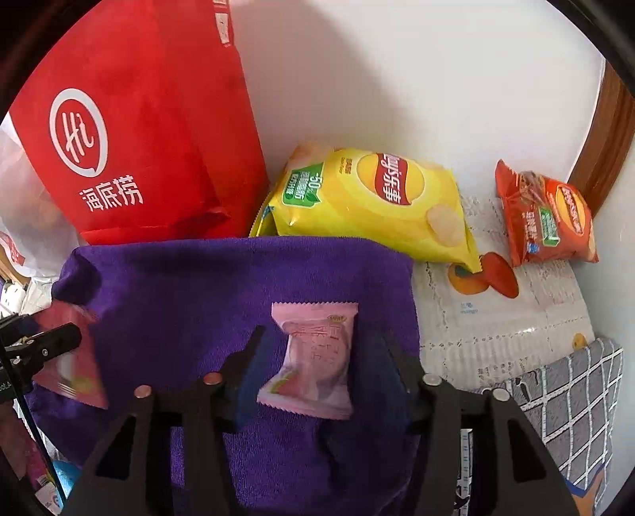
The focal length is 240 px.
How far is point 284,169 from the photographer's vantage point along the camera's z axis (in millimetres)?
203

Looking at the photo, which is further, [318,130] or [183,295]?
[318,130]

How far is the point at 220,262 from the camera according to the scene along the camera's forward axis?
0.175 metres

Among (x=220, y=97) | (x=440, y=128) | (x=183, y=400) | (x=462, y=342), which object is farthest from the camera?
(x=440, y=128)

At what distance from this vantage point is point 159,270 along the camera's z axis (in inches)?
7.27

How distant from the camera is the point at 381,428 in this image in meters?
0.103

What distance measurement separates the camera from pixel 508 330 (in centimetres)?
15.6

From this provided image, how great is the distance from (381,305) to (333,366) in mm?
47

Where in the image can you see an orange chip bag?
(543, 218)

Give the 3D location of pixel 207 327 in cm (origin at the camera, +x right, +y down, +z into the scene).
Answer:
(-8.4, 4.2, 16.2)

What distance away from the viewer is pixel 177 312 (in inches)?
6.69

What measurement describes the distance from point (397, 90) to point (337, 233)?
160 mm

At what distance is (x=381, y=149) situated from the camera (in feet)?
0.766

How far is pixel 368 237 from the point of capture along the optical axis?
176mm

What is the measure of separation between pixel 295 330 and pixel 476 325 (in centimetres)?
13.9

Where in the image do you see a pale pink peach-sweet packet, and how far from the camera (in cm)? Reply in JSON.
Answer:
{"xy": [313, 357], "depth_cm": 13.5}

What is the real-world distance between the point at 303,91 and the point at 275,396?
0.819 feet

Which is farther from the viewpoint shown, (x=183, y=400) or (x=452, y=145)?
(x=452, y=145)

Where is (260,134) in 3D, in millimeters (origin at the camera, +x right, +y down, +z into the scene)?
(-65, -142, 222)
